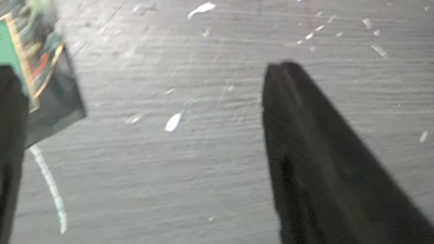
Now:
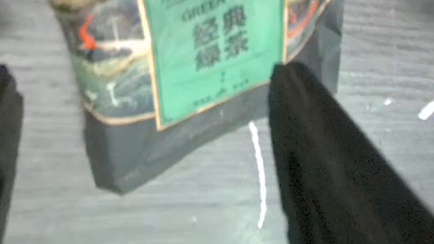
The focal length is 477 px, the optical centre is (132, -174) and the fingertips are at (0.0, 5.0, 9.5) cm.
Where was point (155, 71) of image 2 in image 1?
out of view
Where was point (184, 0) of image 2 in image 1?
out of view
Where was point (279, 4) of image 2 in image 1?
[16, 59]
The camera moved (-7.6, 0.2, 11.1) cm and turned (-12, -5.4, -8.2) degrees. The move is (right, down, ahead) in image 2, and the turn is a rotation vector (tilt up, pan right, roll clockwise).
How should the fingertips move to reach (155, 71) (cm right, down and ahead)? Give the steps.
Same point in image 1: out of view, so can't triangulate
Estimated depth ≈ 10.8 cm
Right of the camera ≈ 0.5 cm
Down from the camera ≈ 5.2 cm
Offset = (right, down, depth) − fingertips = (0.5, 5.2, 10.8) − (0.0, 5.0, 9.5) = (0.5, 0.2, 1.3) cm
Between the fingers? maybe
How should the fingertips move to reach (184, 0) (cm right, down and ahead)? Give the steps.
Same point in image 1: out of view, so can't triangulate
Estimated depth ≈ 10.5 cm
Right of the camera ≈ 1.1 cm
Down from the camera ≈ 3.6 cm
Offset = (right, down, depth) − fingertips = (1.1, 3.6, 10.5) − (0.0, 5.0, 9.5) = (1.1, -1.4, 1.0) cm
Between the fingers? no
